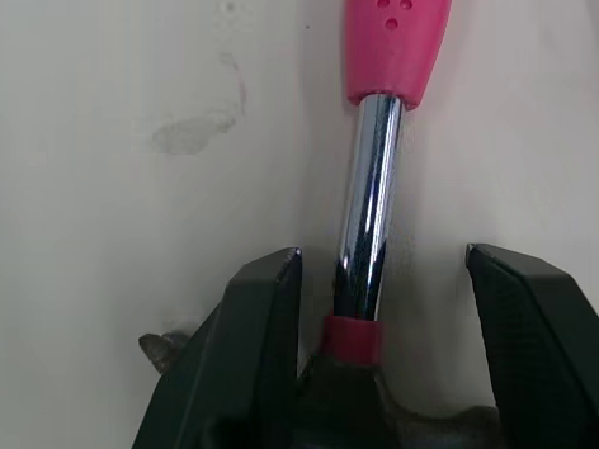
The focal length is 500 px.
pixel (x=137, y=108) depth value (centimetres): 11.0
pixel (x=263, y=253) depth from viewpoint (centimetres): 10.3
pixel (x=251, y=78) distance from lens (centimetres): 10.8
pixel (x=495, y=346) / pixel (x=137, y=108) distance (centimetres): 8.8
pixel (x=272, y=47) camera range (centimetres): 10.8
